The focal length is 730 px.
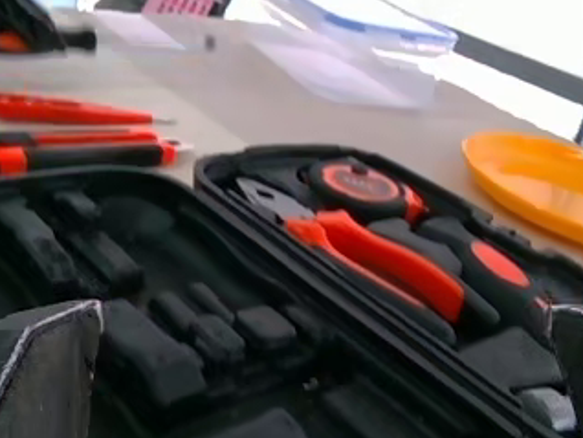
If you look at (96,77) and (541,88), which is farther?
(541,88)

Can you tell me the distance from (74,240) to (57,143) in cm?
12.5

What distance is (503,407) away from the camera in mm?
243

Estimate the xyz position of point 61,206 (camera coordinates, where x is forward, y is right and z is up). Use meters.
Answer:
(0.313, -0.099, 0.005)

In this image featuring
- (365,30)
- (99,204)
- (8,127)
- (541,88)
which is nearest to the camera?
(99,204)

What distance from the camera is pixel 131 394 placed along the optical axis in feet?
0.74

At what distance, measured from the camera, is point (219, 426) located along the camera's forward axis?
225 mm

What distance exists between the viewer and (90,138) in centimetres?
42.2

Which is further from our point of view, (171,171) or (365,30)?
(365,30)

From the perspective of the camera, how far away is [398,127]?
0.67 m

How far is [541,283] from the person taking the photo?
1.156ft

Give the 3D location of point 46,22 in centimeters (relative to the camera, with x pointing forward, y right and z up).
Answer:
(51.6, -17.0, 13.5)

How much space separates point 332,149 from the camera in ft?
1.49

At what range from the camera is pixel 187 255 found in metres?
0.31

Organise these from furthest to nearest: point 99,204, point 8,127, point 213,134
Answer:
point 213,134 > point 8,127 > point 99,204

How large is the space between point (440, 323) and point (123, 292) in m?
0.12

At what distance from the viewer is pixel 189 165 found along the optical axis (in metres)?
0.46

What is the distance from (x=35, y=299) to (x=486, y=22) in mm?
778

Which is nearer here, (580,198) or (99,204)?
(99,204)

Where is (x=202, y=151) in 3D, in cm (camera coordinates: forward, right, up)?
(48.7, -5.9, 4.4)

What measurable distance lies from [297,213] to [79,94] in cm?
22.9

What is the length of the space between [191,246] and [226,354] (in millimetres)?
83

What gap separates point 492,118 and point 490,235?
0.41 m
